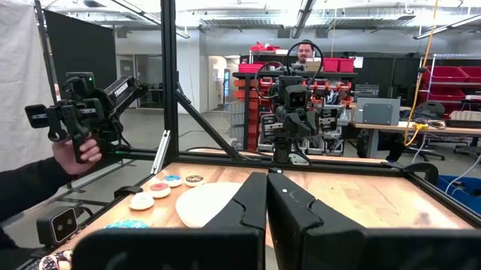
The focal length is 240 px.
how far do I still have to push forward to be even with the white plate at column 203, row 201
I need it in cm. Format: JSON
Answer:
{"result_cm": 33.6}
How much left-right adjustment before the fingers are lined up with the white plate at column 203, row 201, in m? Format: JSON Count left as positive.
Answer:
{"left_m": 0.092}
